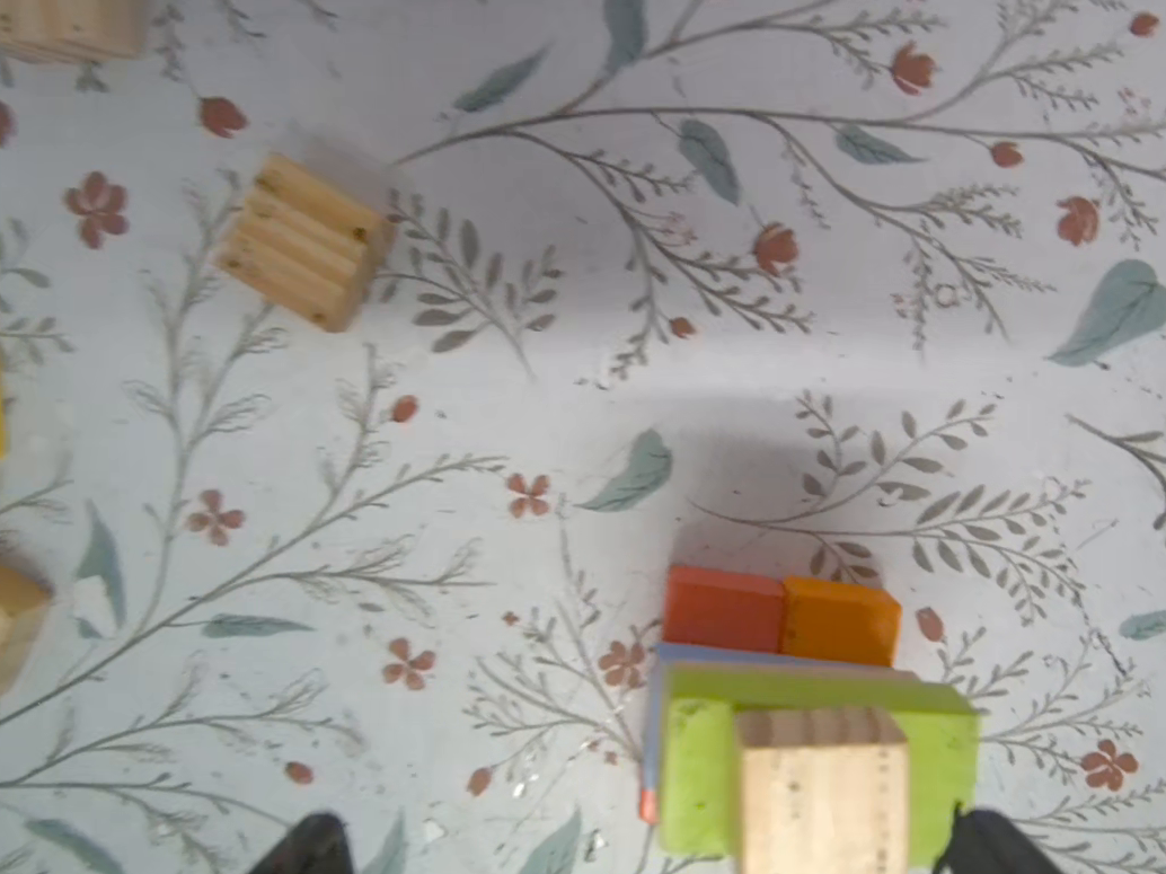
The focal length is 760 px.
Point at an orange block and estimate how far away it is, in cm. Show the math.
Location: (839, 620)
Opposite edges: (785, 615), (898, 628)
Size in the image = √((898 - 785)² + (628 - 615)²) = 114 px
Physical size ≈ 2.9 cm
Distance from the camera = focal length · physical size / size in the image = 760 · 2.9 / 114 = 19.3 cm
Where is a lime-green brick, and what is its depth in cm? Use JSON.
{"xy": [937, 720], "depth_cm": 14.5}
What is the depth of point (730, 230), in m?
0.195
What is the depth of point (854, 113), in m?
0.193
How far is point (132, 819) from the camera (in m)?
0.211
